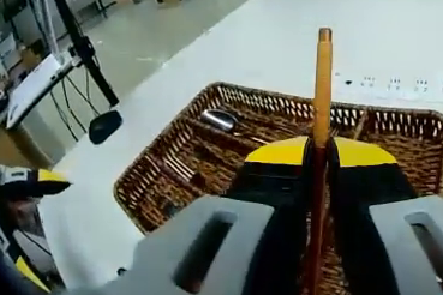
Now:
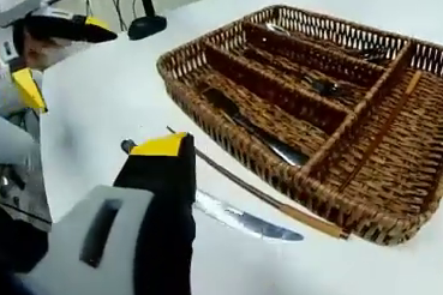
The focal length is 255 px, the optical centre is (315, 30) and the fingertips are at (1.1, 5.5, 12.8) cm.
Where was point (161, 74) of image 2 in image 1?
[122, 204]
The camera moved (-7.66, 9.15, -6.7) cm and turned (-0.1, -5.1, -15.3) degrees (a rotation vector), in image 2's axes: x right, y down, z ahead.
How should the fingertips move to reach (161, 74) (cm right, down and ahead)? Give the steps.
Same point in image 1: (122, 204)
Lens distortion: too large to triangulate
Depth by eye ≈ 28.3 cm
Right of the camera ≈ -19.9 cm
Down from the camera ≈ 5.8 cm
From the fingertips = (right, down, depth) - fingertips = (-19.9, 5.8, 28.3) - (1.1, 5.5, 12.8) = (-21.0, 0.3, 15.5) cm
Between the fingers? no
